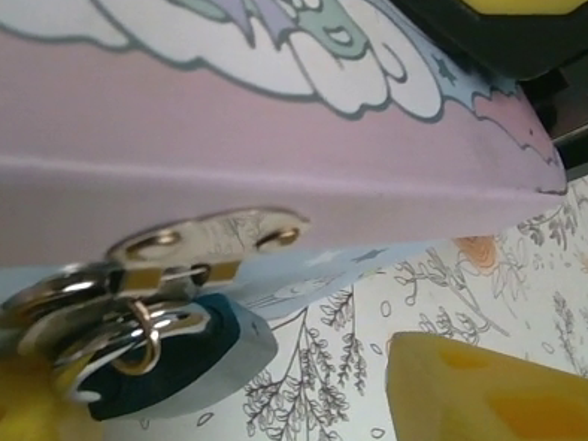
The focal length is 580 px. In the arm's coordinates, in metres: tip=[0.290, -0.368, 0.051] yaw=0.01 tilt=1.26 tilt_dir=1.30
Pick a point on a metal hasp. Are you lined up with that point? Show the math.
Metal hasp: at (203, 242)
Going straight down, the gripper lands at: (135, 408)
Error right in the image ≈ -0.032 m, ignoring height (the point only appears right of the landing spot because of the viewpoint)
Error up in the image ≈ -0.004 m
Image right, in the arm's axes = (cos(yaw), sin(yaw)) = (cos(0.01), sin(0.01)) = (1.000, 0.010)
Image up, in the arm's axes = (-sin(yaw), cos(yaw)) = (-0.010, 1.000)
Move = error right * image right + error up * image up = -0.032 * (1.000, 0.010) + (-0.004) * (-0.010, 1.000) = (-0.032, -0.004) m
Goal = tip + move = (0.290, -0.368) + (-0.032, -0.004) = (0.258, -0.372) m
Length of the move = sqrt((-0.032)^2 + (-0.004)^2) = 0.032 m
Lined up (within 0.02 m)? 0.032 >= 0.02, so no
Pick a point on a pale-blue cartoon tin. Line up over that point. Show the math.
Pale-blue cartoon tin: at (54, 130)
Going straight down, the gripper lands at: (135, 408)
Error right in the image ≈ -0.052 m
Error up in the image ≈ -0.007 m, ignoring height (the point only appears above the landing spot because of the viewpoint)
Image right, in the arm's axes = (cos(yaw), sin(yaw)) = (cos(0.01), sin(0.01)) = (1.000, 0.010)
Image up, in the arm's axes = (-sin(yaw), cos(yaw)) = (-0.010, 1.000)
Move = error right * image right + error up * image up = -0.052 * (1.000, 0.010) + (-0.007) * (-0.010, 1.000) = (-0.052, -0.008) m
Goal = tip + move = (0.290, -0.368) + (-0.052, -0.008) = (0.238, -0.376) m
Length of the move = sqrt((-0.052)^2 + (-0.008)^2) = 0.053 m
Already lined up (within 0.02 m)? 0.053 >= 0.02, so no
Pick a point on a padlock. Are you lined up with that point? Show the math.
Padlock: at (188, 367)
Going straight down, the gripper lands at: (135, 408)
Error right in the image ≈ -0.014 m, ignoring height (the point only appears right of the landing spot because of the viewpoint)
Error up in the image ≈ -0.006 m, ignoring height (the point only appears above the landing spot because of the viewpoint)
Image right, in the arm's axes = (cos(yaw), sin(yaw)) = (cos(0.01), sin(0.01)) = (1.000, 0.010)
Image up, in the arm's axes = (-sin(yaw), cos(yaw)) = (-0.010, 1.000)
Move = error right * image right + error up * image up = -0.014 * (1.000, 0.010) + (-0.006) * (-0.010, 1.000) = (-0.014, -0.006) m
Goal = tip + move = (0.290, -0.368) + (-0.014, -0.006) = (0.276, -0.374) m
Length of the move = sqrt((-0.014)^2 + (-0.006)^2) = 0.015 m
Lined up (within 0.02 m)? 0.015 < 0.02, so yes
